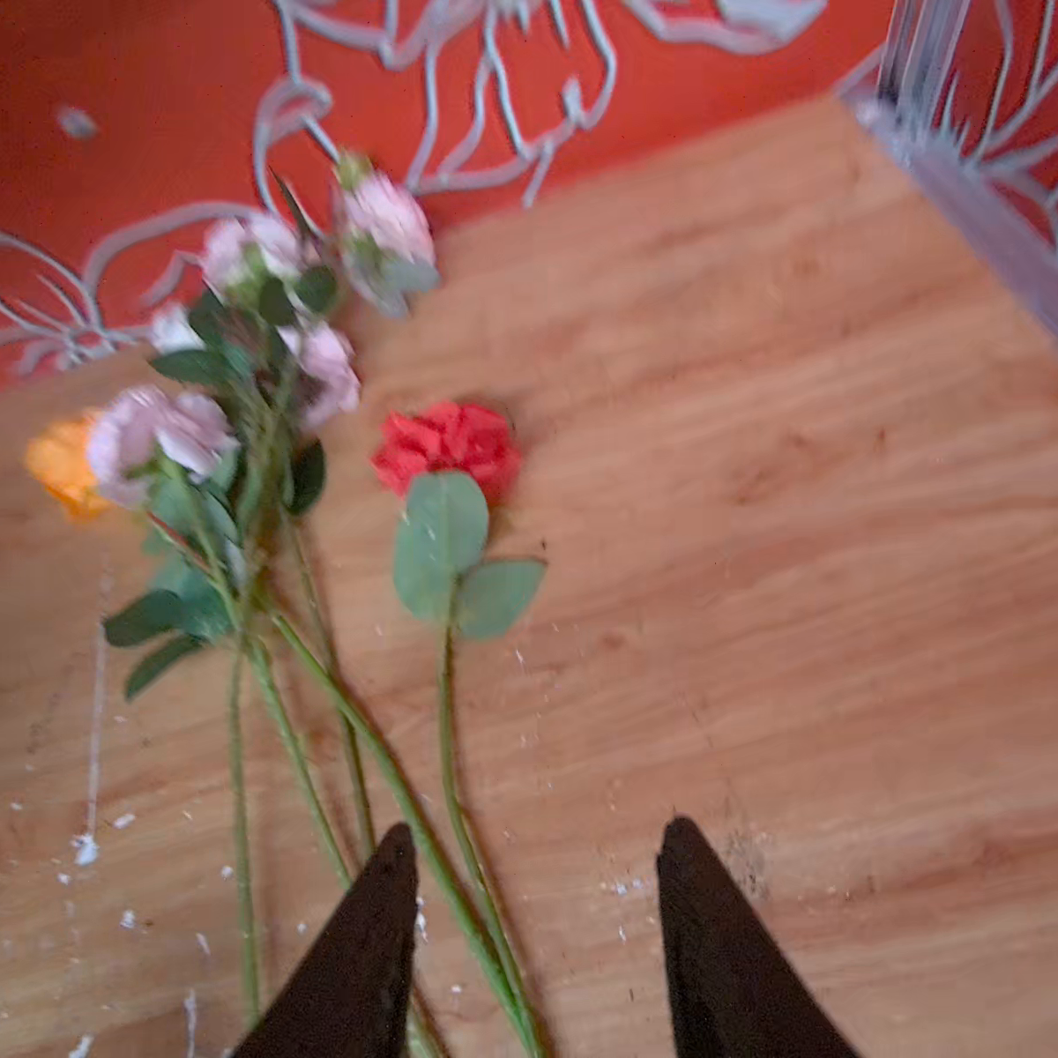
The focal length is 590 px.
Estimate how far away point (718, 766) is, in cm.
25.1
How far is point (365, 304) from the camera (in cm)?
44.9
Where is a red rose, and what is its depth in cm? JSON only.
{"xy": [458, 435], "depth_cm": 31.2}
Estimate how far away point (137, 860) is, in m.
0.287
